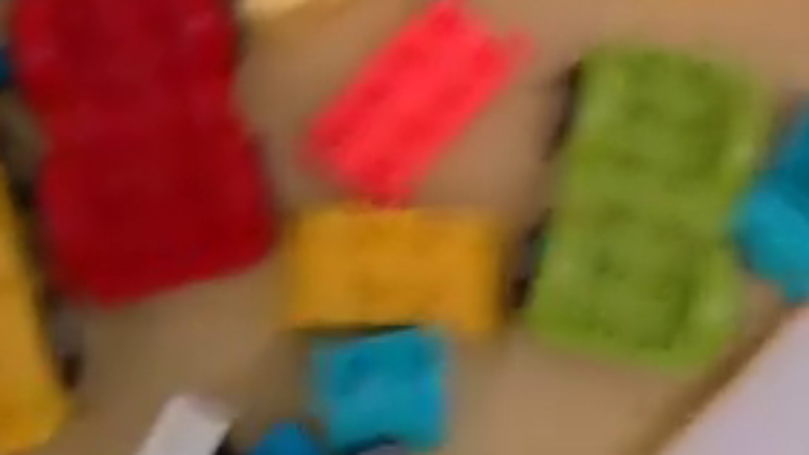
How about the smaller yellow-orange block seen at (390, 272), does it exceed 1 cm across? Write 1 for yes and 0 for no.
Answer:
1
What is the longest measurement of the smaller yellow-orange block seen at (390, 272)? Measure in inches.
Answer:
2.4 in
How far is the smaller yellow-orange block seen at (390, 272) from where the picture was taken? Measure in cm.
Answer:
31.0 cm
